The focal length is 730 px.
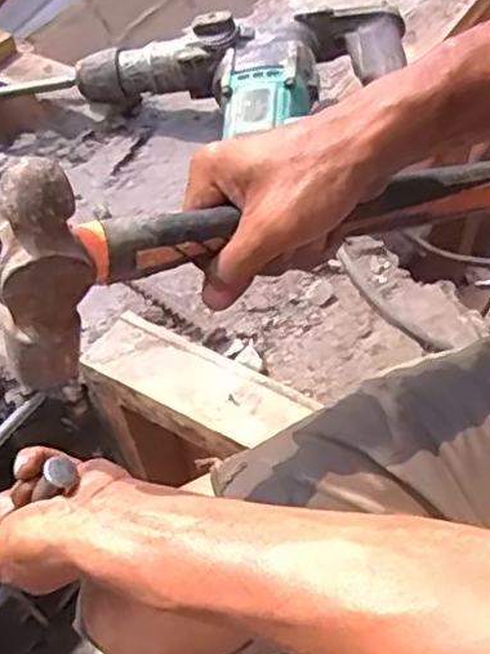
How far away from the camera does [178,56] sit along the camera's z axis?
0.80 m

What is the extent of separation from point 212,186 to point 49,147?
0.56 meters

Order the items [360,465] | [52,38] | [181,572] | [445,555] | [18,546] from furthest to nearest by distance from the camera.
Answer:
[52,38]
[360,465]
[18,546]
[181,572]
[445,555]

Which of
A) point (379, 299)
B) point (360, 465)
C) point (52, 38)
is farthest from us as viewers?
point (52, 38)

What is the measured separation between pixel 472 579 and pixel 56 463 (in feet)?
0.72

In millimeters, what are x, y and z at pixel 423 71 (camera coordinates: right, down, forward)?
(92, -131, 382)

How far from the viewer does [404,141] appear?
38.1 centimetres

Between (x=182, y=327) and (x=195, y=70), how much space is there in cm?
30.1

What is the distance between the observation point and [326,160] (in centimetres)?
36.9

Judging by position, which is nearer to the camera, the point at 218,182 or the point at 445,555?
the point at 445,555

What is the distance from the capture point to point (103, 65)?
0.82 m

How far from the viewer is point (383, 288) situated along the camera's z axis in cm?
68.2

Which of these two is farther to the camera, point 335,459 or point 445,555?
point 335,459

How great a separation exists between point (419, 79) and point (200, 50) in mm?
460

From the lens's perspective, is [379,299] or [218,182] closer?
[218,182]

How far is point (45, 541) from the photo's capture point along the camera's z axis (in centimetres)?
37.3

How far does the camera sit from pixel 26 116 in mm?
902

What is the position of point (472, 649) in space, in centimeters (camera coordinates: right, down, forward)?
(8.8, 12.5, 27.6)

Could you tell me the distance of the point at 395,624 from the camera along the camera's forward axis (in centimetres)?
29.0

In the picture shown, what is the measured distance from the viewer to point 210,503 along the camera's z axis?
36.9 cm

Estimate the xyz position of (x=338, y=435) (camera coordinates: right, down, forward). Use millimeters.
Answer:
(59, 68, 456)

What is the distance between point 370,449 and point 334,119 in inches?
7.53

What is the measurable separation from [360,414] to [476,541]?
159mm
